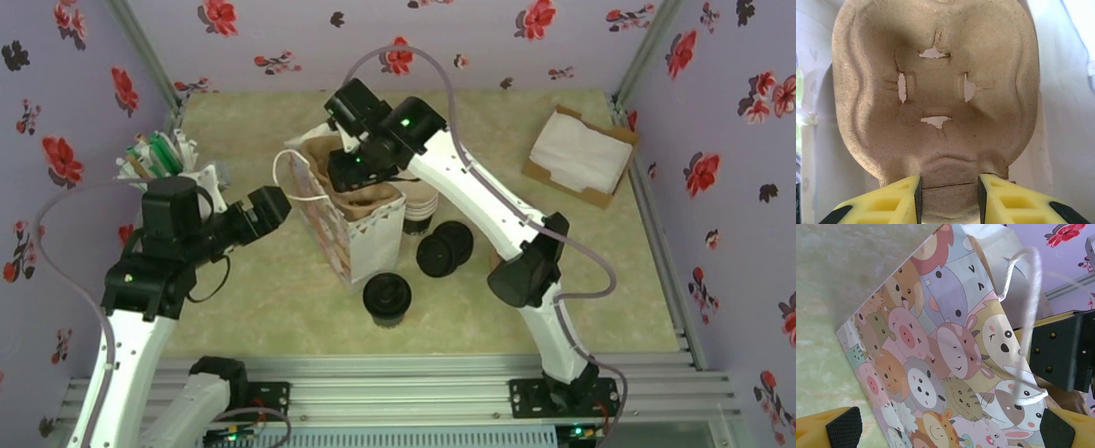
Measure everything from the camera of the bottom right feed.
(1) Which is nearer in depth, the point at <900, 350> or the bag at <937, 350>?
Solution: bag at <937, 350>
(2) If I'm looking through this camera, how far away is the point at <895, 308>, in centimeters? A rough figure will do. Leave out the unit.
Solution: 21
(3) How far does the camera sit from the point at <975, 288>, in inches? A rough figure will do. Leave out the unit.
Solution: 6
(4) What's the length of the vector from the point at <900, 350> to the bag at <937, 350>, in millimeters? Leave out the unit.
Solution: 56
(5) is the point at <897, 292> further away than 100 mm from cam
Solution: yep
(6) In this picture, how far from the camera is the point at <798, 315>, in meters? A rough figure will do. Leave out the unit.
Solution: 0.31
